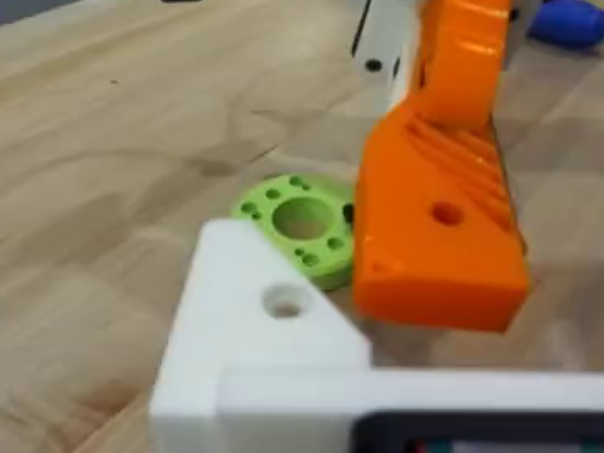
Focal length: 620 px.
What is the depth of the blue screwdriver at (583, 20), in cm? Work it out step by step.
Physical size ≈ 4.6 cm
Opposite edges: (574, 49), (589, 2)
Apparent size = √((589 − 574)² + (49 − 2)²) = 49 px
Depth = focal length × physical size ÷ apparent size = 620 × 4.6 ÷ 49 = 58.2 cm
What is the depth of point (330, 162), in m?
0.46
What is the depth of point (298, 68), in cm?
55.7
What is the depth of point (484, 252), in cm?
14.0
